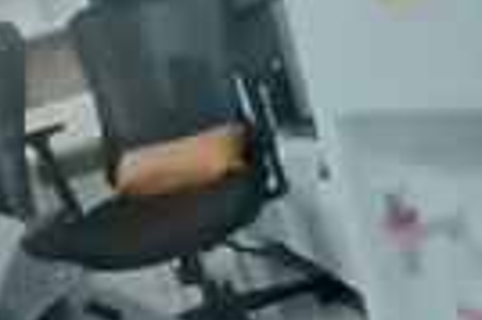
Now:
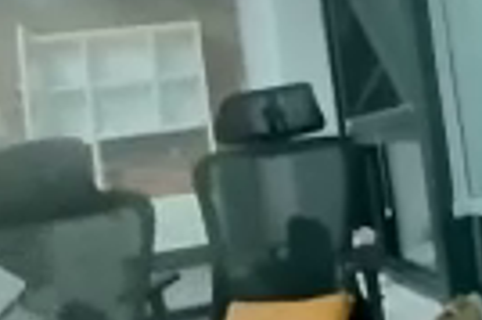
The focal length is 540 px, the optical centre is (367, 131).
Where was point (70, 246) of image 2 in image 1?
out of view
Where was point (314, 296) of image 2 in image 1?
[203, 130]
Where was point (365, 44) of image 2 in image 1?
out of view
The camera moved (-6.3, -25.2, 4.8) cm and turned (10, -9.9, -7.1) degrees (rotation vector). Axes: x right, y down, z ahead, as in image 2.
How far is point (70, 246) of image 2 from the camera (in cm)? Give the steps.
Same point in image 1: out of view, so can't triangulate
Depth: about 106.0 cm
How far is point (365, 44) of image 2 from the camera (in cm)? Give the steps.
Same point in image 1: out of view, so can't triangulate
Depth: about 262.1 cm
